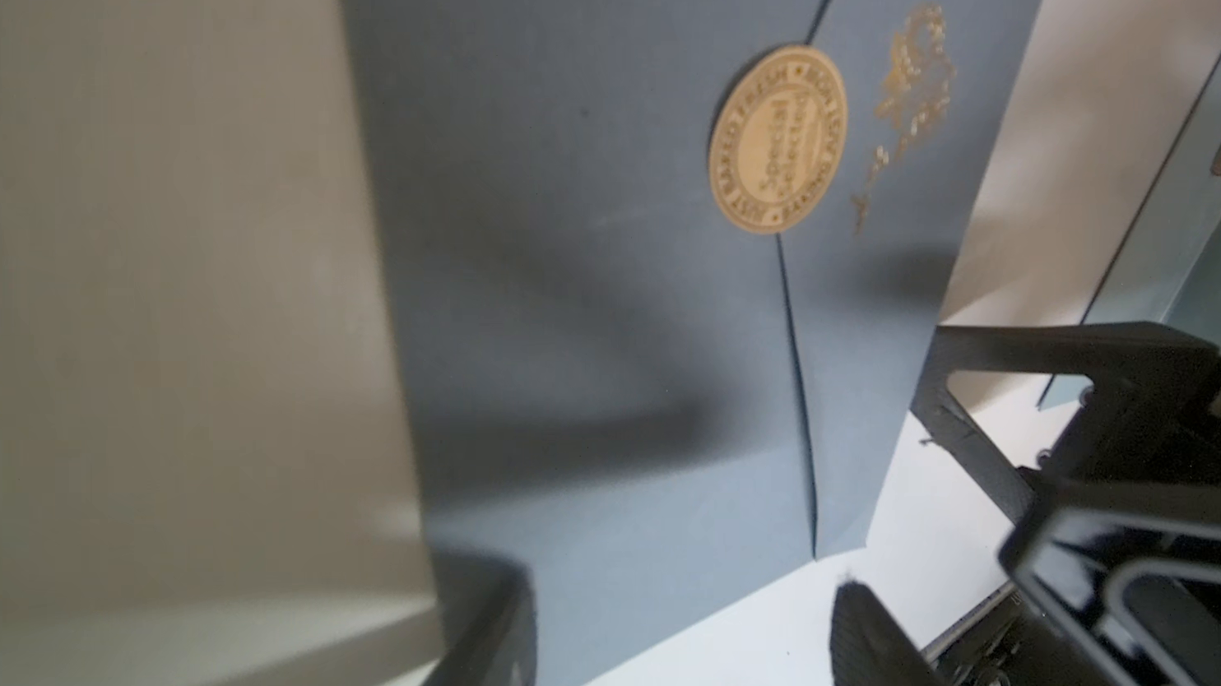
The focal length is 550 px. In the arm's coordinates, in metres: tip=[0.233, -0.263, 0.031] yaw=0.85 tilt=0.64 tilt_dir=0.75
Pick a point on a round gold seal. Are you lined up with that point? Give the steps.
Round gold seal: pixel (777, 142)
Spot straight below the gripper: (627, 531)
Offset right in the image: about 0.027 m
Offset up in the image: about 0.069 m
Image right, in the arm's axes = (cos(yaw), sin(yaw)) = (cos(0.85), sin(0.85)) = (0.660, 0.751)
Image up, in the arm's axes = (-sin(yaw), cos(yaw)) = (-0.751, 0.660)
Move = offset right * image right + offset up * image up = 0.027 * (0.660, 0.751) + 0.069 * (-0.751, 0.660) = (-0.034, 0.066) m
Goal = tip + move = (0.233, -0.263) + (-0.034, 0.066) = (0.199, -0.197) m
Distance to move = sqrt((-0.034)^2 + 0.066^2) = 0.074 m
Lined up (within 0.02 m)? 0.074 >= 0.02, so no
